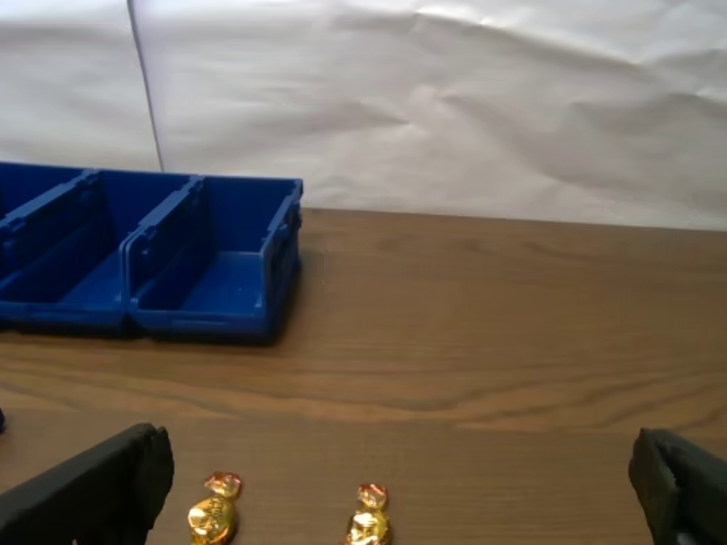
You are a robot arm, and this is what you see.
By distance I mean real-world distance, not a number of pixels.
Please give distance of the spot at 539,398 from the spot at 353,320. about 16.1cm
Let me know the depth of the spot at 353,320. about 41.7cm
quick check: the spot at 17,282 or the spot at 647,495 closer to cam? the spot at 647,495
